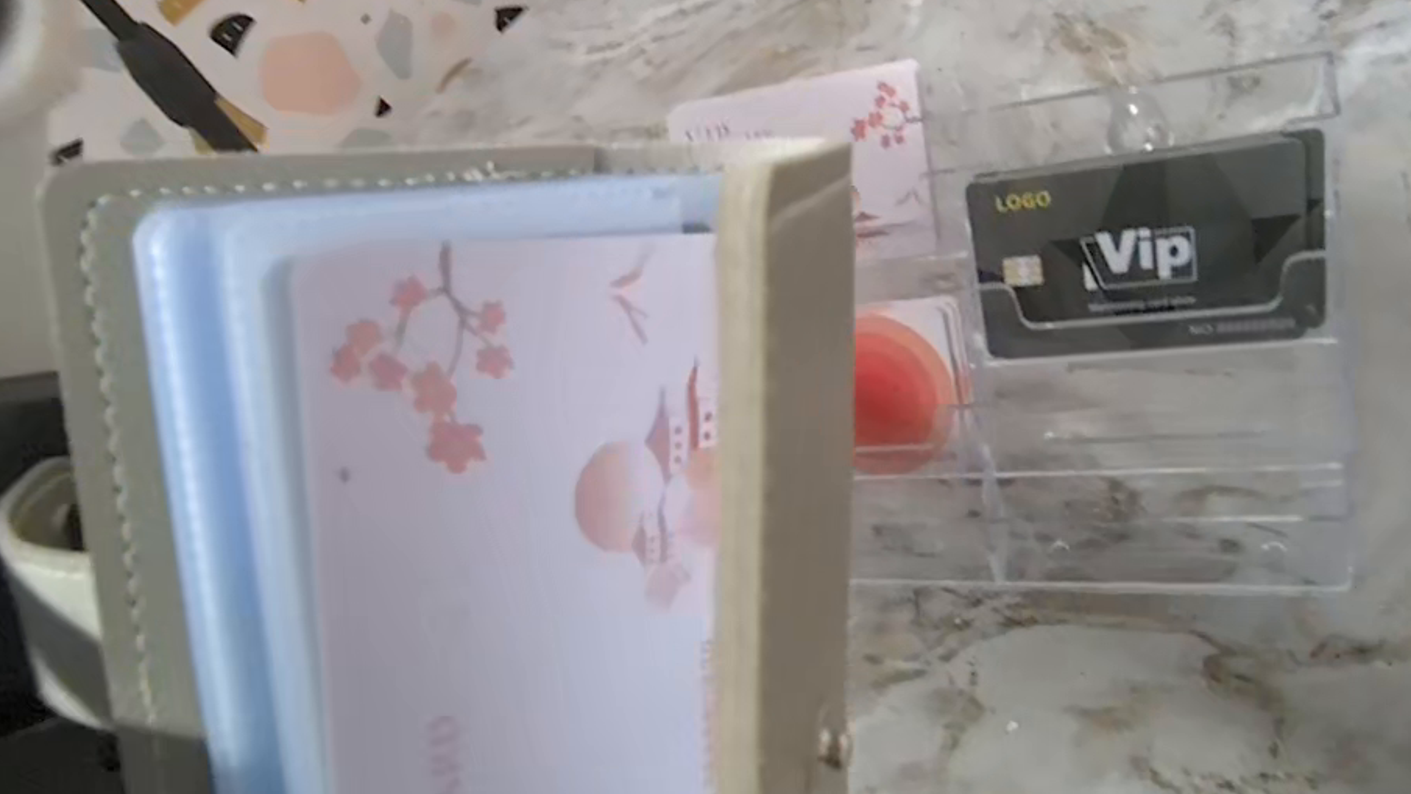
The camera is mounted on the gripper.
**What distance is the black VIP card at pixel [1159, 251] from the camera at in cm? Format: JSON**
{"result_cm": 29.8}

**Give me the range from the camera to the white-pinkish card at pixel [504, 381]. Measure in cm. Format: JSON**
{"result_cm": 10.8}

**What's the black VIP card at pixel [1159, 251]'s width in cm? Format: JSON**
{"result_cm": 5.4}

